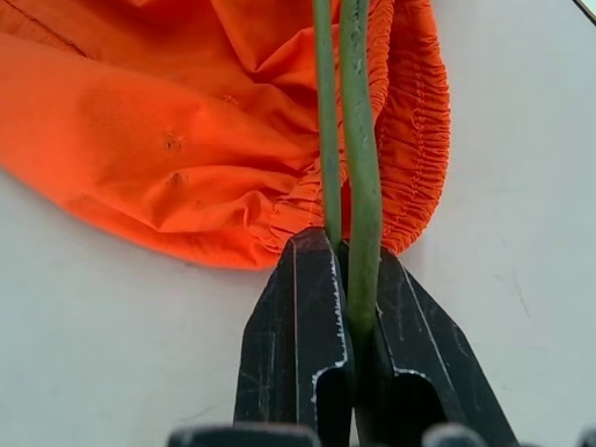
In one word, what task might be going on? Folding
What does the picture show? A black gripper with green cord-like strips running from it lies over a crumpled orange cloth item with a gathered edge, on a pale surface.
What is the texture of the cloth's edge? It is ruffled and gathered, with lines of stitching.
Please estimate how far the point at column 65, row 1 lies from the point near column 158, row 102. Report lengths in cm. about 6.3 cm
